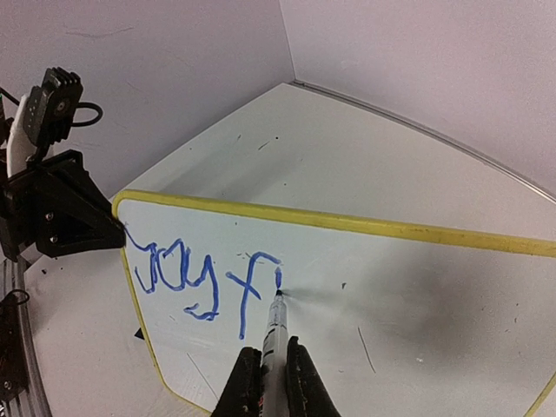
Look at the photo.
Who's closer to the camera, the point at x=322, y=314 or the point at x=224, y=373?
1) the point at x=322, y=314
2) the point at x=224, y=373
1)

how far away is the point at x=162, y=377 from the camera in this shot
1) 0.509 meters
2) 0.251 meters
2)

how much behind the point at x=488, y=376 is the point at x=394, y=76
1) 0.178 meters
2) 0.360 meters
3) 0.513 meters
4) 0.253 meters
2)

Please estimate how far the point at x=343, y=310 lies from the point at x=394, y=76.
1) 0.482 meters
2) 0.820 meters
1)

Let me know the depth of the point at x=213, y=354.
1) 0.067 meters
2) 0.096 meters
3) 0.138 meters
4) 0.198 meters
4)

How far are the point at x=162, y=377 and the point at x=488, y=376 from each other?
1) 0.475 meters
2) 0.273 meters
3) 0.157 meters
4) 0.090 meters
2)

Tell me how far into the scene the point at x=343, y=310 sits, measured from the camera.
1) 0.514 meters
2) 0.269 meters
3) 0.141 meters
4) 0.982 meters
3)

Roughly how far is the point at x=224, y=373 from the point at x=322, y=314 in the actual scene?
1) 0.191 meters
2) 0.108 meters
2)

